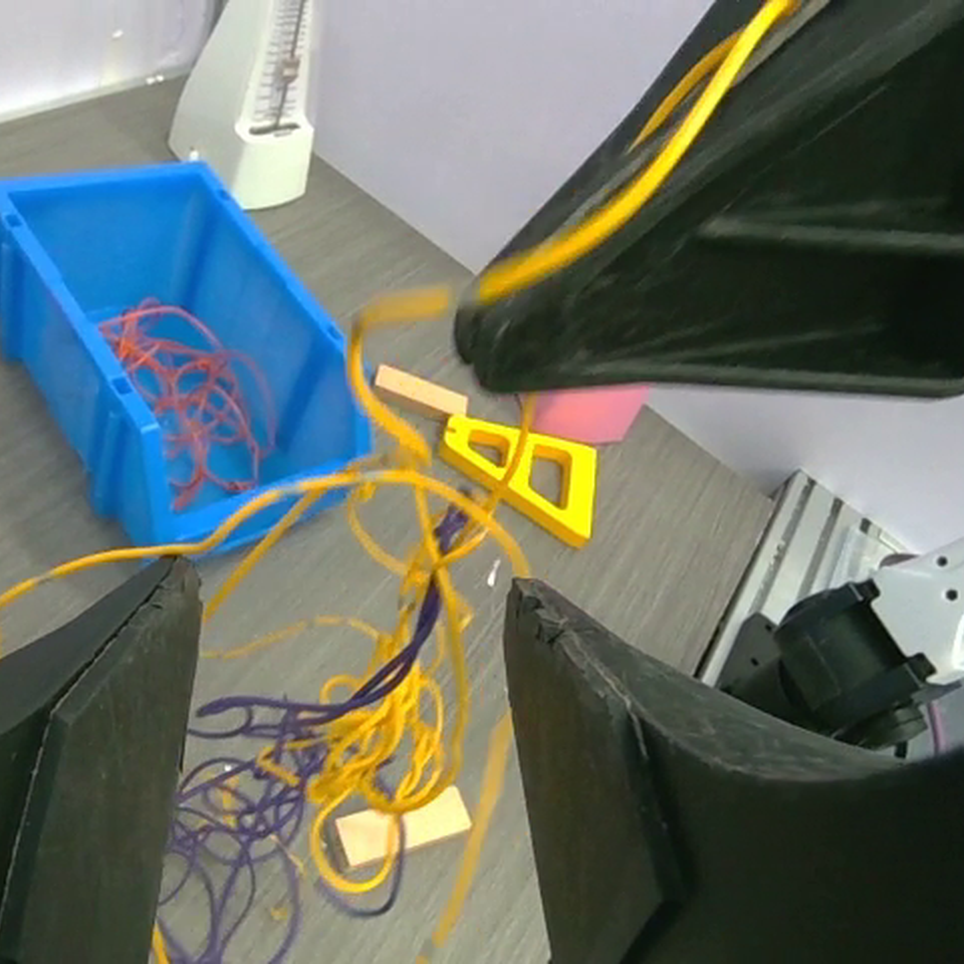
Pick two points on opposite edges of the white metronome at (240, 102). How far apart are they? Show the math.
Real size ≈ 10.9 cm
Edge pixels: (180, 102), (306, 104)
Size in the image = √((306 - 180)² + (104 - 102)²) = 126 px
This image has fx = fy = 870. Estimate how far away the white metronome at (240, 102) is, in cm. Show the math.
Distance from the camera = focal length · real size / size in the image = 870 · 10.9 / 126 = 75.3 cm
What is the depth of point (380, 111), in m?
0.856
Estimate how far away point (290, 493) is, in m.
0.515
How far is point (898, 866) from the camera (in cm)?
4.6
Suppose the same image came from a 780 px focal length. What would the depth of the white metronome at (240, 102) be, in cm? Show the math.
Distance from the camera = focal length · real size / size in the image = 780 · 10.9 / 126 = 67.5 cm
